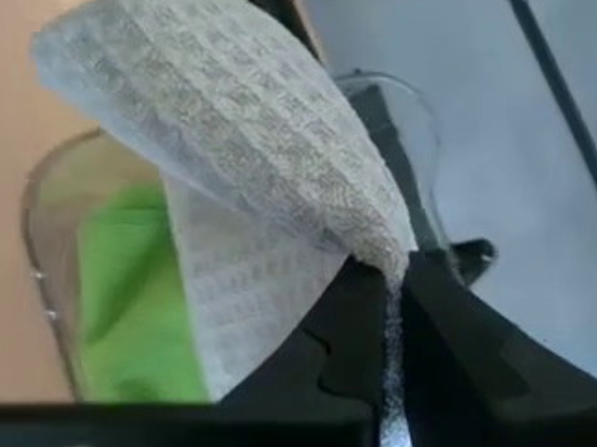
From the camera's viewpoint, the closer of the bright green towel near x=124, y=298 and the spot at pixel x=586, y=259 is the bright green towel near x=124, y=298.
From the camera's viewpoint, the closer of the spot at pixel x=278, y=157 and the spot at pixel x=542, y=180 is the spot at pixel x=278, y=157.
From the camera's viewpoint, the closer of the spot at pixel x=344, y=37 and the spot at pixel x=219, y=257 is the spot at pixel x=219, y=257.
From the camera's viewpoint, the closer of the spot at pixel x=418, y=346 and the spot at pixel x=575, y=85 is the spot at pixel x=418, y=346.
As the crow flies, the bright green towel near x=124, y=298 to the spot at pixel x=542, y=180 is 142.1 centimetres.
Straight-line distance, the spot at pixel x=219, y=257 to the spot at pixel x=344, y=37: 128.1 centimetres.
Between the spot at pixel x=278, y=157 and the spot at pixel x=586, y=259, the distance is 159.8 centimetres.
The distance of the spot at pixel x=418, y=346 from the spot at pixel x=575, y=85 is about 174.1 centimetres.
